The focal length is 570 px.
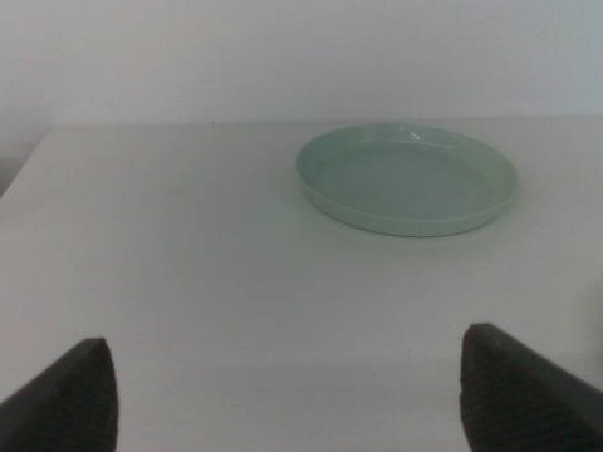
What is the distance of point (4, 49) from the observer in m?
0.569

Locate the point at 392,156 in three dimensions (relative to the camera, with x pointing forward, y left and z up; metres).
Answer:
(0.556, -0.088, 0.068)

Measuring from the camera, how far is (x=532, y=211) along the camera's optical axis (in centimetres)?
47.3

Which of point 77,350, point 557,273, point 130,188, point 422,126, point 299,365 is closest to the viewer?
point 77,350

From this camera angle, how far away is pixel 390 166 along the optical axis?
0.538 meters

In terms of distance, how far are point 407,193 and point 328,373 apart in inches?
8.64

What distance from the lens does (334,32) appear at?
1.914ft

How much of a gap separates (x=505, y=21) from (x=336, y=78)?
0.586 ft

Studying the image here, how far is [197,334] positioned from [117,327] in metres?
0.051

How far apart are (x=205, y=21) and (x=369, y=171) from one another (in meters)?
0.226

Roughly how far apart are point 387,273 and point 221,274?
0.116 meters

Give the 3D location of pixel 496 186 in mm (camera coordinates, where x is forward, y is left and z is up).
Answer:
(496, -167, 34)

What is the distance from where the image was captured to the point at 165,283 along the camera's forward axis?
1.271ft

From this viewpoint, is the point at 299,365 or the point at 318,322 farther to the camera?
the point at 318,322

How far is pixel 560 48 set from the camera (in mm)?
607

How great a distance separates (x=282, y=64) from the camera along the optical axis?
1.958ft

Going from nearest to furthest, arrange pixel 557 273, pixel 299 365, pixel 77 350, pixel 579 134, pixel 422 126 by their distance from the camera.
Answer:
pixel 77 350
pixel 299 365
pixel 557 273
pixel 422 126
pixel 579 134

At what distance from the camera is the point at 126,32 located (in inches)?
22.38

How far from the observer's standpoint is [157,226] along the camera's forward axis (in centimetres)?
44.9

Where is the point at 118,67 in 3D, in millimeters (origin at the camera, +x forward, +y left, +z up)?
(586, 190, 165)

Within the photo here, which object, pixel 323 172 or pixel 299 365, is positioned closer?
pixel 299 365

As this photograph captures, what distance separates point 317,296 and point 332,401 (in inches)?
3.47
